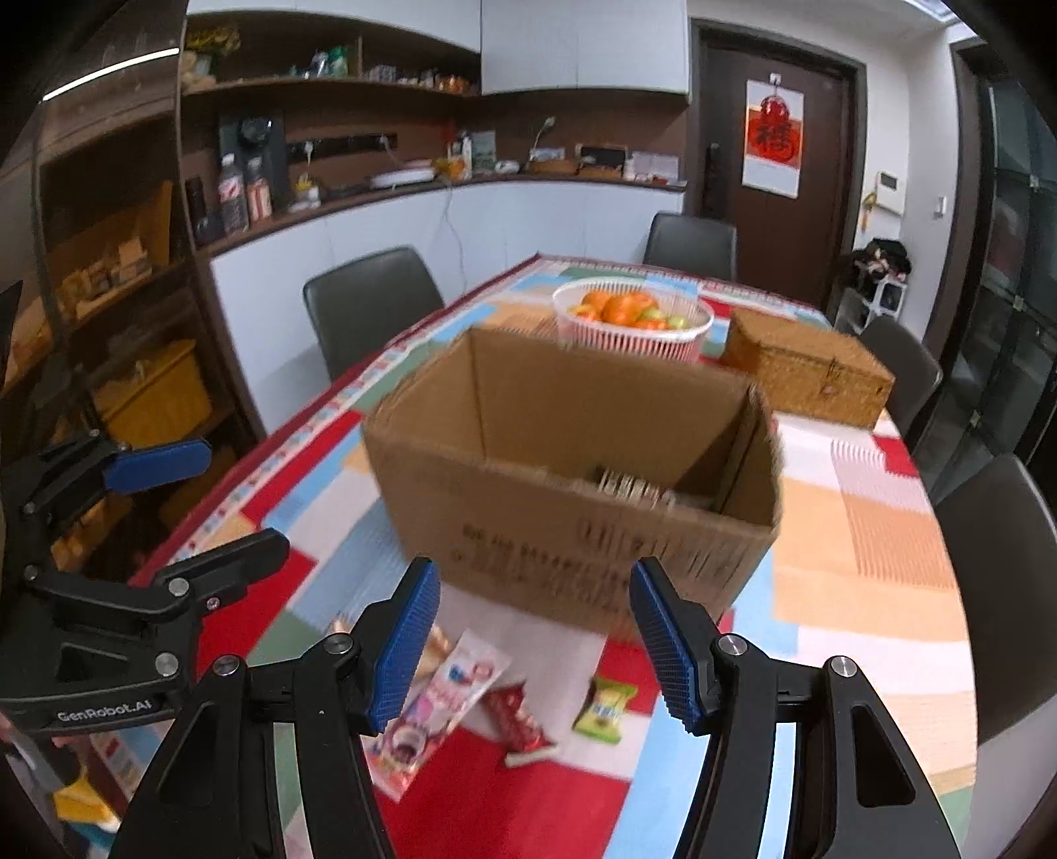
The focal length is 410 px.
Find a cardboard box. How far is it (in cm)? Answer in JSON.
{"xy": [489, 445], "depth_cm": 38.7}
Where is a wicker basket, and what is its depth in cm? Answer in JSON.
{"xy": [809, 371], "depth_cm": 43.7}
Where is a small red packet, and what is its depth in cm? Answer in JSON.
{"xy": [526, 741], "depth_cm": 19.8}
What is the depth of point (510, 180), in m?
1.687
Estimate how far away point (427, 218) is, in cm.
129.4
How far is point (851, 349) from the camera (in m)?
0.467
